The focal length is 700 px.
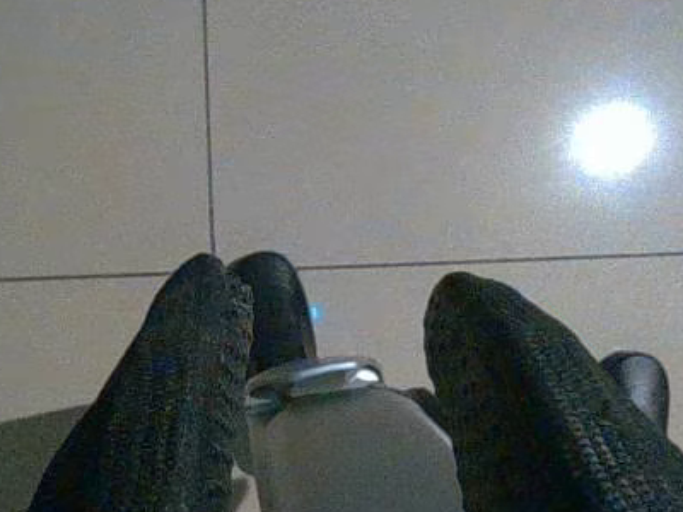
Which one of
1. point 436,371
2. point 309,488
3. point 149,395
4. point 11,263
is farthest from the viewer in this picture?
point 11,263

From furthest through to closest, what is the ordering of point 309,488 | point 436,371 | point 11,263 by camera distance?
1. point 11,263
2. point 309,488
3. point 436,371

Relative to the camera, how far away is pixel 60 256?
578mm

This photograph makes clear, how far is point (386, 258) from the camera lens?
620 millimetres

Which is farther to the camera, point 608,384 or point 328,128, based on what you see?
point 328,128

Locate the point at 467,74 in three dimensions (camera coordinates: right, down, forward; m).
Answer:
(0.113, -0.166, 0.635)

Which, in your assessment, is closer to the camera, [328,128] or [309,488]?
[309,488]

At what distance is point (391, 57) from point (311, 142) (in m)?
0.107

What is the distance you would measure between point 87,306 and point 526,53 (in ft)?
1.509

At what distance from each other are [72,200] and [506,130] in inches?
15.61

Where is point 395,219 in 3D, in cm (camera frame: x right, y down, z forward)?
(4.7, -3.3, 62.2)

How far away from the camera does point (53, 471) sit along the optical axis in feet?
0.211

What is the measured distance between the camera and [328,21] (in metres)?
0.614

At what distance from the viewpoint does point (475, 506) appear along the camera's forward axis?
9.0cm

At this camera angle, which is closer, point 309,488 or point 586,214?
point 309,488

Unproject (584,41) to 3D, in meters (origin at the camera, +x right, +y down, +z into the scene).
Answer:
(0.226, -0.201, 0.657)

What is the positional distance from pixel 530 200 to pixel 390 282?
0.152 metres

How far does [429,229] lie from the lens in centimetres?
62.8

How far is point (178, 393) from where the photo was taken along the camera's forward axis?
0.230 feet

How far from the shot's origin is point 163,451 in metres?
0.065

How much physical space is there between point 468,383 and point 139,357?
4.2cm

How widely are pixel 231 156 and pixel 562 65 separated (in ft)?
1.050

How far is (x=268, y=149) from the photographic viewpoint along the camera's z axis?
60.5cm
